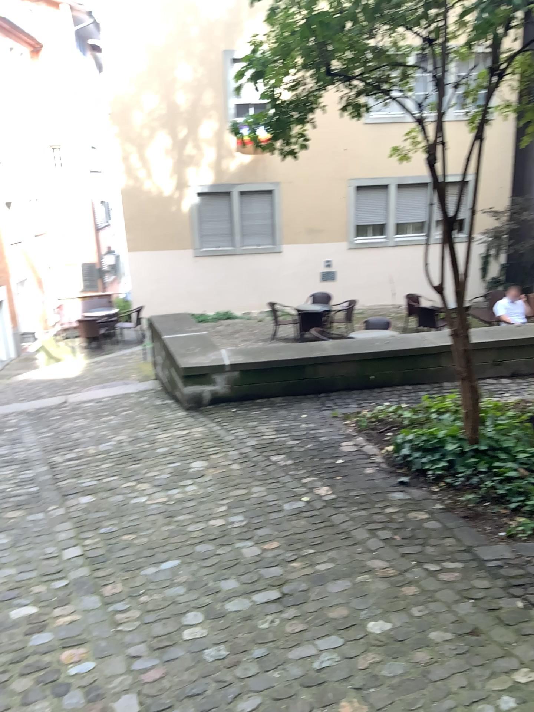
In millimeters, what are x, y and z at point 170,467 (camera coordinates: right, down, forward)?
(-636, 788, 3930)

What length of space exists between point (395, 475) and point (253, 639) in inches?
65.5

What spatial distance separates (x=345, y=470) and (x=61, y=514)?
5.59 ft

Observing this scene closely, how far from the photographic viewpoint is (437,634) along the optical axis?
2.18m

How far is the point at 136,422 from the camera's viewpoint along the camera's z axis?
4977 millimetres

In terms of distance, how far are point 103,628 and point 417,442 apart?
2.30 m

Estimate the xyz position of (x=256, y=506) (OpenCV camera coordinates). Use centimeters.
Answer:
(-6, 88, 330)

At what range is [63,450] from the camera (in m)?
4.43

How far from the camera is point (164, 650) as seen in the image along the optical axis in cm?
217

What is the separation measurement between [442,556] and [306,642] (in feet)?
2.83

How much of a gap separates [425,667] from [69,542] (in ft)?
5.95

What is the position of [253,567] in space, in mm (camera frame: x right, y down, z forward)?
(-57, 989, 2678)

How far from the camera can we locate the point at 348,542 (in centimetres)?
287

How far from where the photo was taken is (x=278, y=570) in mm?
2648

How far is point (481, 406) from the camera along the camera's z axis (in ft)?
14.1

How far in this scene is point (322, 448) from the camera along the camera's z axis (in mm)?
4133

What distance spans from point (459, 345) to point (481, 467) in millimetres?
787

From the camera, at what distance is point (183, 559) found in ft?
9.11
